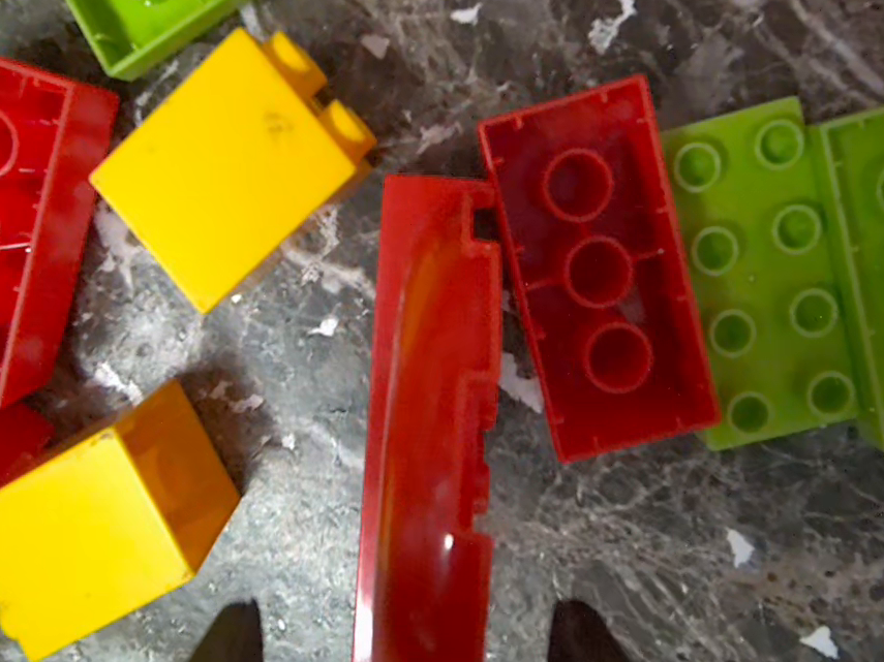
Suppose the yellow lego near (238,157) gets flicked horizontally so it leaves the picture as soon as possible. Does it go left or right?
left
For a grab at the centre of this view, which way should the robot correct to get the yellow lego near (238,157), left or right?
left
